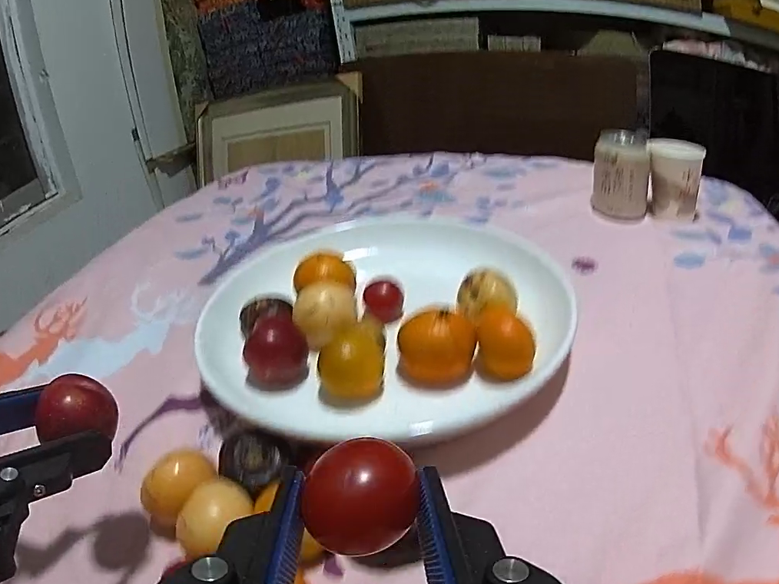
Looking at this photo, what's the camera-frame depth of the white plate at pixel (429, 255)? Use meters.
around 0.395 m
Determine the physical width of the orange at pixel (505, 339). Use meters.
around 0.033 m
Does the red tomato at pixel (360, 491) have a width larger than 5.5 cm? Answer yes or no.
no
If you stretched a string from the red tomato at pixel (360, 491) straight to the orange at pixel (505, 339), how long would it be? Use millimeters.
around 179 mm
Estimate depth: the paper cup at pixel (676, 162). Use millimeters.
around 388 mm
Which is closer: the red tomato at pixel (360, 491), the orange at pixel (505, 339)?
the red tomato
